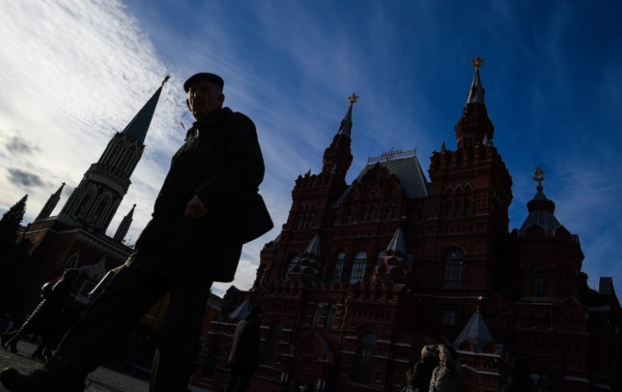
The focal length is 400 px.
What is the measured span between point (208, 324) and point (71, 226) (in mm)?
19124

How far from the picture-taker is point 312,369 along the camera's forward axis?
2277 cm

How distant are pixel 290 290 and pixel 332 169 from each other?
12618 mm

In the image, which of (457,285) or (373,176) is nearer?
(457,285)

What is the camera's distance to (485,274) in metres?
23.3

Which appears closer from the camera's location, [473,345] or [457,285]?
[473,345]

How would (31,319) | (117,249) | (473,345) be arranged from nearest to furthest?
(31,319) → (473,345) → (117,249)

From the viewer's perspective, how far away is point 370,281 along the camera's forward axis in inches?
940

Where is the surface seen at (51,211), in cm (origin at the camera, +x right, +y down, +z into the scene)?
(-3790, 230, 5853)

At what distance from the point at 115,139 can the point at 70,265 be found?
2076 cm

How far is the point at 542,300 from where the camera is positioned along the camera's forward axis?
22.3m

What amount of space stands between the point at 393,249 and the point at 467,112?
46.0 ft

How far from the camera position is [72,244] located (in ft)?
128

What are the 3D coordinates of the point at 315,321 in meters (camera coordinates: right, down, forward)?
(0.30, 8.04, 25.57)

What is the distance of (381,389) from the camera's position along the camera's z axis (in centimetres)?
2047

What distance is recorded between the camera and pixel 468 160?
2775 cm

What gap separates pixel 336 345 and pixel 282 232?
12876 millimetres

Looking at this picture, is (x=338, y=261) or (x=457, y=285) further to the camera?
(x=338, y=261)

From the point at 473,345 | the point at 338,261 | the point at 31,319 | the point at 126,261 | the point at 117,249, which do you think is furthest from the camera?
the point at 117,249

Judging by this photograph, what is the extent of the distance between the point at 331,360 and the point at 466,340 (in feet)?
24.5

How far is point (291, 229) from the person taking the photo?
34069mm

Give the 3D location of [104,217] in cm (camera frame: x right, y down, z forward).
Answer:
(-2518, 268, 4880)

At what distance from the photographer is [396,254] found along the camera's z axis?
81.9ft
